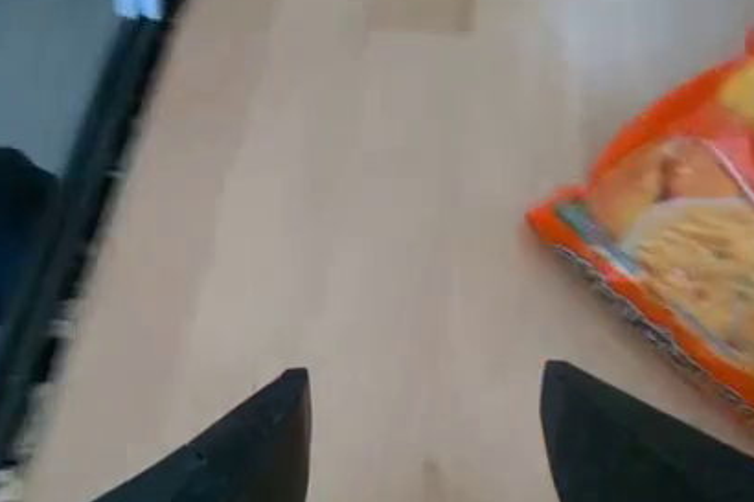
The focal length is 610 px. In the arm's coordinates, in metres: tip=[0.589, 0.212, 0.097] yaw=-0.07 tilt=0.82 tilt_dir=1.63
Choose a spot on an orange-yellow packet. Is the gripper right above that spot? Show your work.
Orange-yellow packet: pixel (753, 227)
Where the gripper would land: (436, 488)
Gap right in the image ≈ 0.102 m
Gap up in the image ≈ 0.071 m
Image right, in the arm's axes = (cos(yaw), sin(yaw)) = (cos(-0.07), sin(-0.07)) = (0.998, -0.070)
Image up, in the arm's axes = (-sin(yaw), cos(yaw)) = (0.070, 0.998)
Move = gap right × image right + gap up × image up = 0.102 × (0.998, -0.070) + 0.071 × (0.070, 0.998) = (0.107, 0.064) m
New position = tip + move = (0.589, 0.212) + (0.107, 0.064) = (0.696, 0.276) m
Length of the move = √(0.107² + 0.064²) = 0.125 m
Lined up (within 0.02 m)? 0.125 ≥ 0.02, so no
